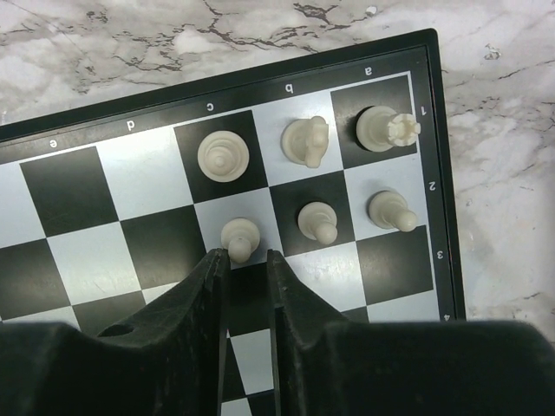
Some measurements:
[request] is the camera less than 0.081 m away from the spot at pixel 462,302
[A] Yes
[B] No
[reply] [B] No
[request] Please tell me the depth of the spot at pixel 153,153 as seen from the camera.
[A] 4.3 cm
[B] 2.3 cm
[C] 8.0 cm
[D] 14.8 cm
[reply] [D] 14.8 cm
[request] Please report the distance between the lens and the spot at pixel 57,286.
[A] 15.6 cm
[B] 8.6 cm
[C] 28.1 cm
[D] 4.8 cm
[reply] [A] 15.6 cm
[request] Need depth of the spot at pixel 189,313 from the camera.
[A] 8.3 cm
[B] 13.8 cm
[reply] [A] 8.3 cm
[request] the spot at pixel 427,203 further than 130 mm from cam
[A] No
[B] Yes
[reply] [B] Yes
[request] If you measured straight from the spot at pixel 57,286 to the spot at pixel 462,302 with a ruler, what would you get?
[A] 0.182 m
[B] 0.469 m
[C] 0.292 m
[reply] [A] 0.182 m
